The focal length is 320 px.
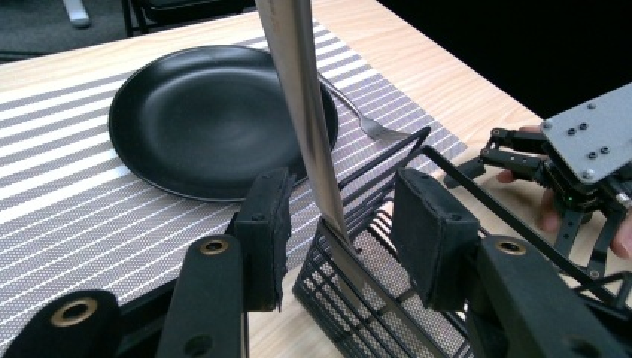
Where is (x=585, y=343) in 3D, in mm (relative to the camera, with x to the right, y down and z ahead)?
(40, 24, 48)

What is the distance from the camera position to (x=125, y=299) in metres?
0.23

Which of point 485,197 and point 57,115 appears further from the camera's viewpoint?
point 57,115

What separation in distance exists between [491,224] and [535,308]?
29.4cm

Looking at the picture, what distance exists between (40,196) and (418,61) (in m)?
0.46

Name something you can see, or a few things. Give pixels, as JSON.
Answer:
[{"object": "silver knife", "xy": [304, 112]}]

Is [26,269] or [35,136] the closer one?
[26,269]

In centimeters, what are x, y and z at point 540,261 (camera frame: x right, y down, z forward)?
(4.5, 1.7, 6.5)

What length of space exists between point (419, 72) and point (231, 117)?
0.27m

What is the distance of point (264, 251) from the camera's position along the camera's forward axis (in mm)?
77

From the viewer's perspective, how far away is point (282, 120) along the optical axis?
33.7cm

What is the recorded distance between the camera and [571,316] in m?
0.05

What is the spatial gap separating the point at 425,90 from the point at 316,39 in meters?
0.17

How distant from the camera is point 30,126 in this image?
296mm

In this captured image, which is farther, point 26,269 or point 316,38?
point 316,38

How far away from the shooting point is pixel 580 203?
0.801ft

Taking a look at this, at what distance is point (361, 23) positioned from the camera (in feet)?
1.64

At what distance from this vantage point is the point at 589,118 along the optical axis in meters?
0.22
